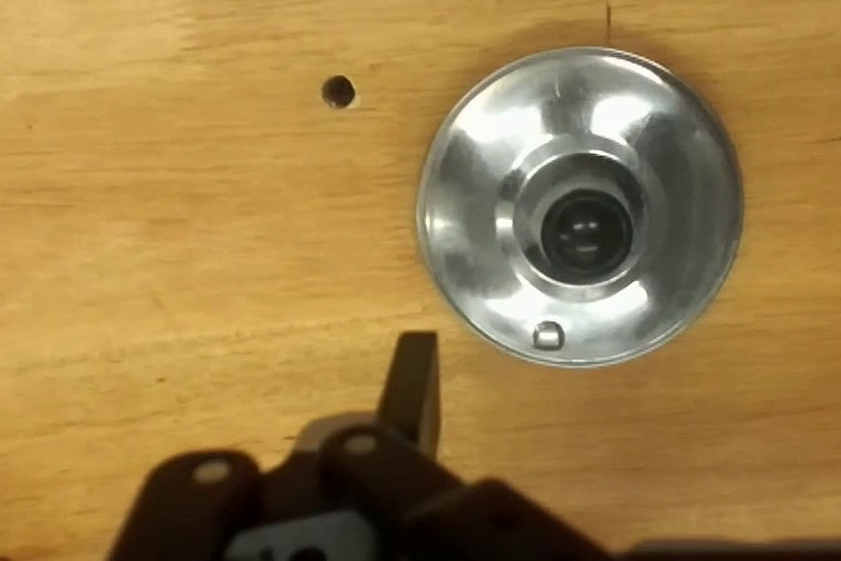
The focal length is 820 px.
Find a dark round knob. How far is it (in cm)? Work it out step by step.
Position in the image: (586, 237)
Opposite edges: (541, 236), (631, 236)
Size in pixels = 631 - 541 = 90 px
Physical size ~ 2.6 cm
Depth = focal length * physical size / size in pixels = 820 * 2.6 / 90 = 23.7 cm
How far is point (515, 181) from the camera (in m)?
0.232
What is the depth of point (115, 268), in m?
0.253
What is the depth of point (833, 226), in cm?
25.1
